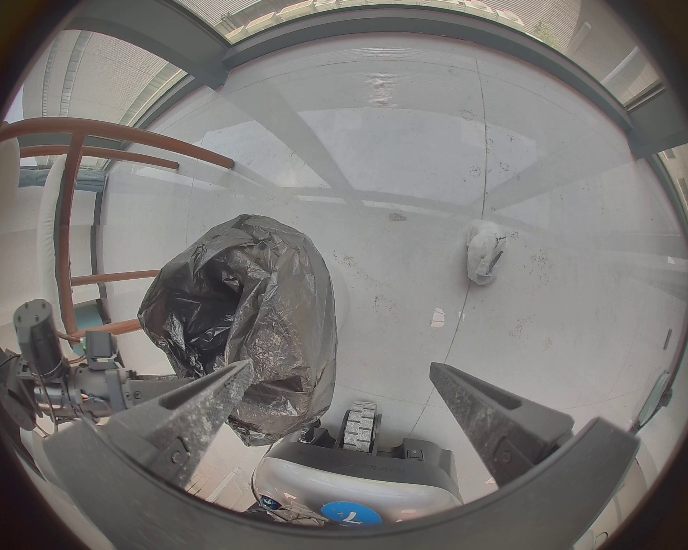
Query: From where the camera is, is the spot at (255, 198) the more distant one compared to the spot at (374, 189)?
Result: yes
Query: From where the camera is, is the spot at (373, 341) the more distant one compared to the spot at (385, 204)?
Result: yes
Query: From where this photo was taken, how far away is the spot at (460, 338)? (in cm)
Result: 31.7 cm
